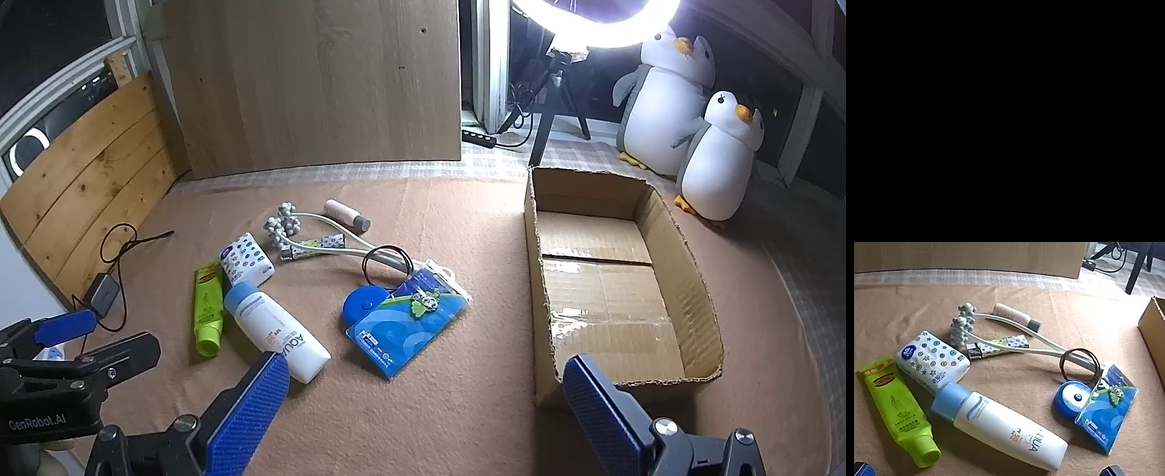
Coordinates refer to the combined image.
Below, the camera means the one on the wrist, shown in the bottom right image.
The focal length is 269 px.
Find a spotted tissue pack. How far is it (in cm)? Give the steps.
Pixel: (931, 360)
Edges: (916, 381), (947, 343)
Span in the image = √((947 - 916)² + (381 - 343)²) = 49 px
Actual span ≈ 5.8 cm
Distance from the camera = focal length · actual span / span in the image = 269 · 5.8 / 49 = 31.8 cm
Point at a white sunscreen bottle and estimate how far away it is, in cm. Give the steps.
Pixel: (998, 425)
Edges: (935, 394), (1062, 460)
Span in the image = √((1062 - 935)² + (460 - 394)²) = 143 px
Actual span ≈ 14.6 cm
Distance from the camera = focal length · actual span / span in the image = 269 · 14.6 / 143 = 27.5 cm
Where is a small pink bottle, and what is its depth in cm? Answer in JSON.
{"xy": [1017, 316], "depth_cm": 37.4}
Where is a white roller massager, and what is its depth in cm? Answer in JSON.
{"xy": [962, 326], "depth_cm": 32.3}
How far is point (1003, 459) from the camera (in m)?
0.272
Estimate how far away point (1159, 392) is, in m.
0.340
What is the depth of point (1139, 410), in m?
0.319
